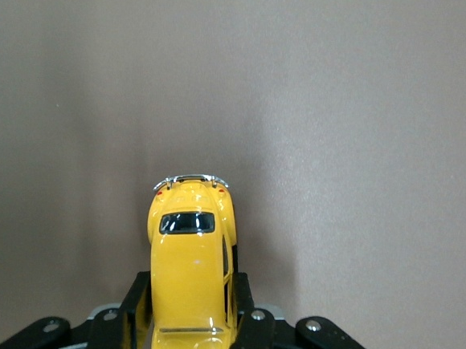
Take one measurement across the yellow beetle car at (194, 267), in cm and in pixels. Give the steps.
Physical size: about 4.0 cm
Edges: (151, 269), (234, 266)
Size in pixels = sqrt((234 - 151)^2 + (269 - 266)^2) = 83 px
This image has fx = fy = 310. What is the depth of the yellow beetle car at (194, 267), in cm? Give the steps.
Distance from the camera = focal length * physical size / size in pixels = 310 * 4.0 / 83 = 14.9 cm
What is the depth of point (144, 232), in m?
0.177
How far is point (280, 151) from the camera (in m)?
0.173
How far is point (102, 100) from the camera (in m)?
0.181
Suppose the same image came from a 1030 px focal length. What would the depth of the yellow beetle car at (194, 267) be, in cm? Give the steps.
Distance from the camera = focal length * physical size / size in pixels = 1030 * 4.0 / 83 = 49.6 cm
